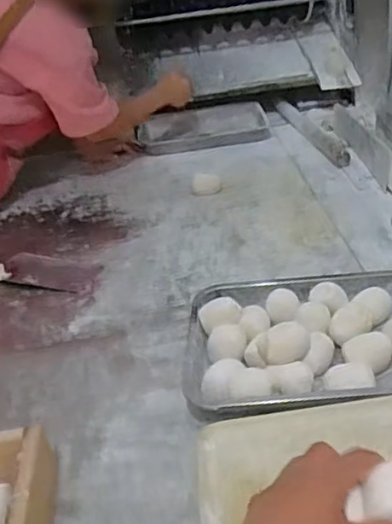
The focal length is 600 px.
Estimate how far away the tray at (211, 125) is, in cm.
168.1
